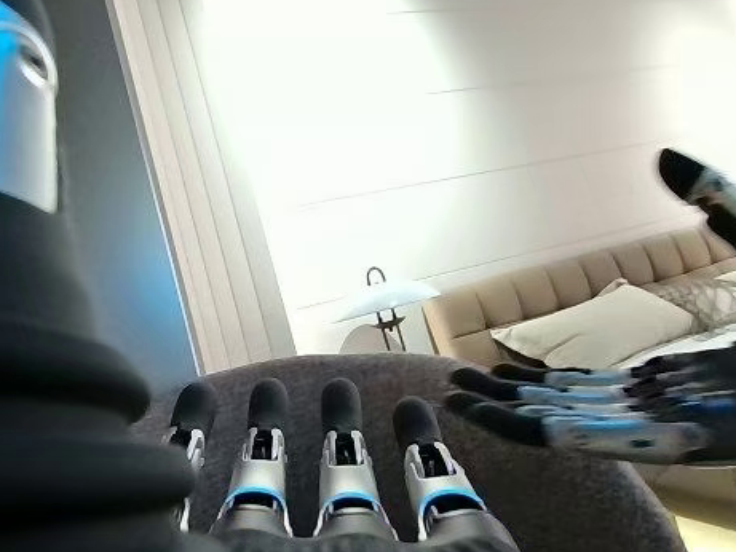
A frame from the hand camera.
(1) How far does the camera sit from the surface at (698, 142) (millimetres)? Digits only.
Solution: 2667
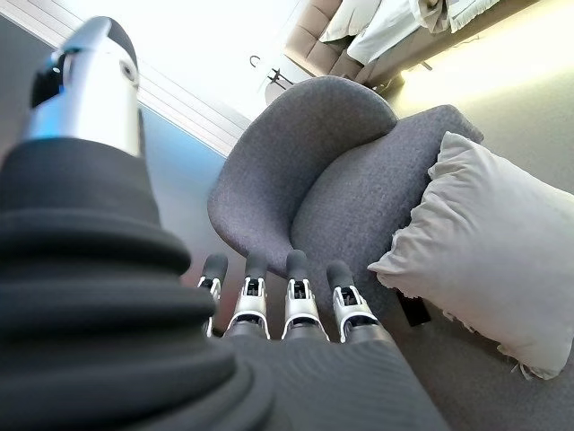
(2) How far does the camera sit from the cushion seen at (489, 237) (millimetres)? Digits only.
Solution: 549
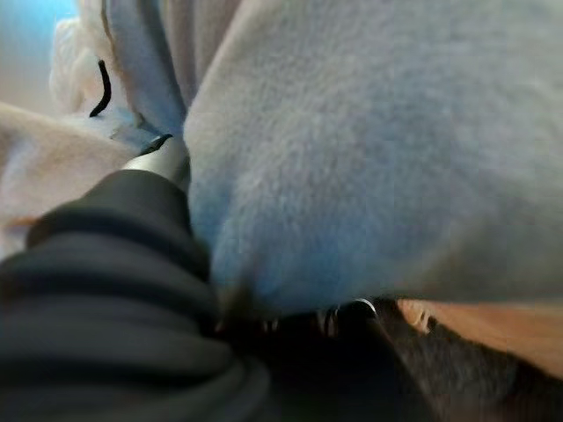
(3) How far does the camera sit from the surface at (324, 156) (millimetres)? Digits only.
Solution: 55
